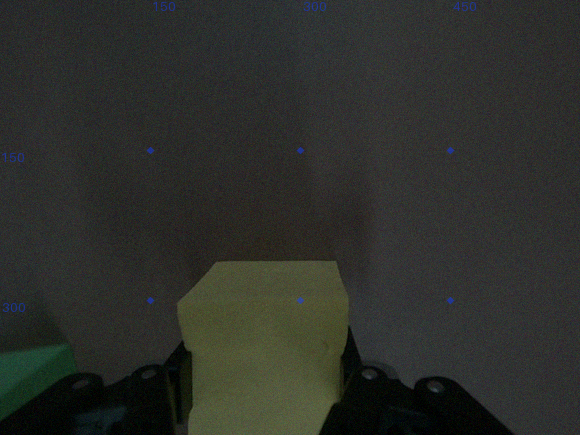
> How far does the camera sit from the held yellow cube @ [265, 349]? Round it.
12 centimetres
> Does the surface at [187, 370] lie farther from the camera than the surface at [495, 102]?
no
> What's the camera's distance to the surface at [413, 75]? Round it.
17 centimetres
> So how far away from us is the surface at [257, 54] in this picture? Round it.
17 centimetres
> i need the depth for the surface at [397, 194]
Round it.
17 centimetres
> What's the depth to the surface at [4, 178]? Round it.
17 centimetres
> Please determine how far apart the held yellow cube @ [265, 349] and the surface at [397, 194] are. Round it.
10 centimetres
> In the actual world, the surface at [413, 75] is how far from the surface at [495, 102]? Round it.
4 centimetres
